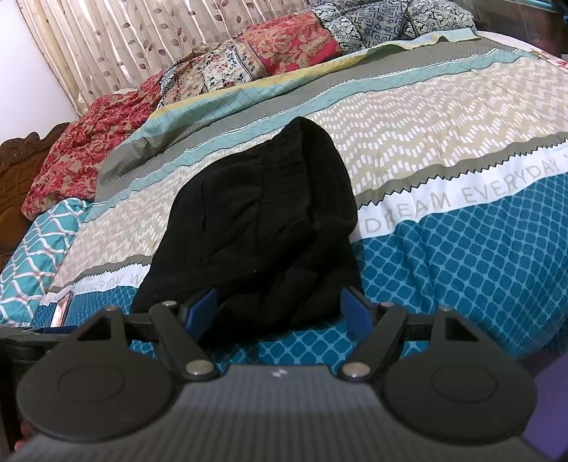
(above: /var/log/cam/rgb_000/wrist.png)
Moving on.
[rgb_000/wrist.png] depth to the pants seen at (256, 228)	20.3 centimetres.
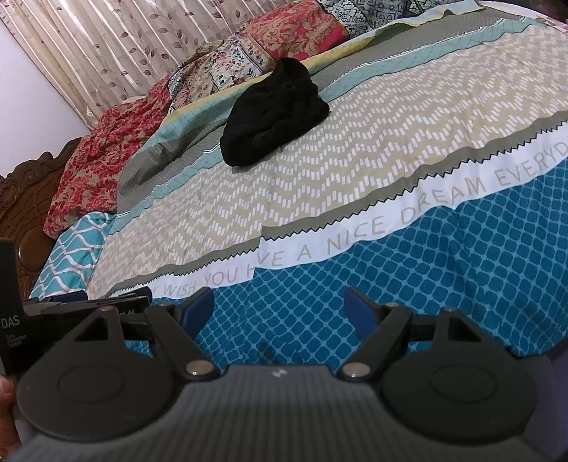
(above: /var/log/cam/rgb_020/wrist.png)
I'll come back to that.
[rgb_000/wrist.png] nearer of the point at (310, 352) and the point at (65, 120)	The point at (310, 352).
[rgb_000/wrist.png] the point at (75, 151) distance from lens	83.9 centimetres.
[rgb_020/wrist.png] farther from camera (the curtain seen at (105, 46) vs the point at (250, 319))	The curtain seen at (105, 46).
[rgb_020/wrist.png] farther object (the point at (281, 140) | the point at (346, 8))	The point at (346, 8).
